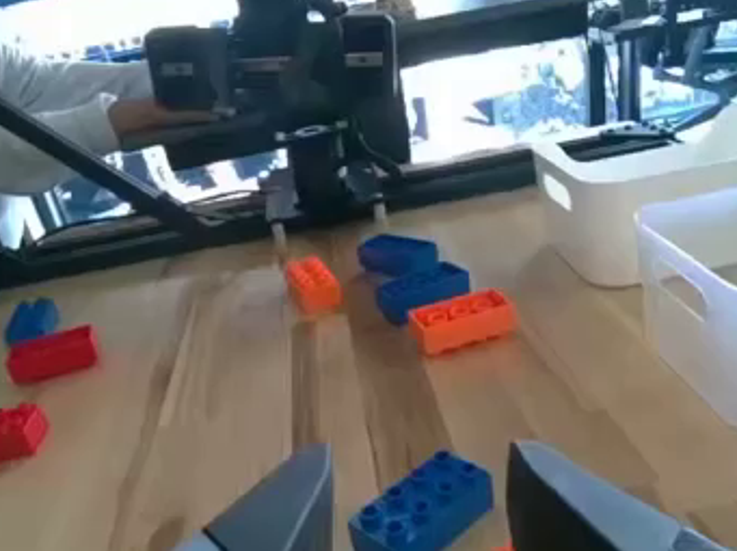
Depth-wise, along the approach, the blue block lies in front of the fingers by 17.2 centimetres.
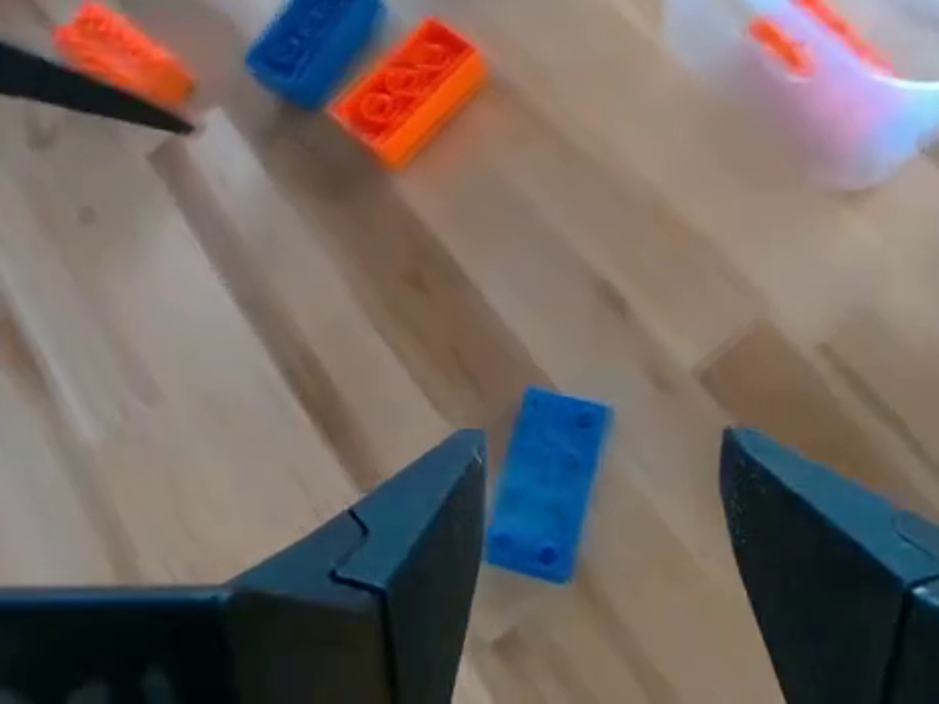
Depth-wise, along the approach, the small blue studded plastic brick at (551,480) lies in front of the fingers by 10.4 centimetres.
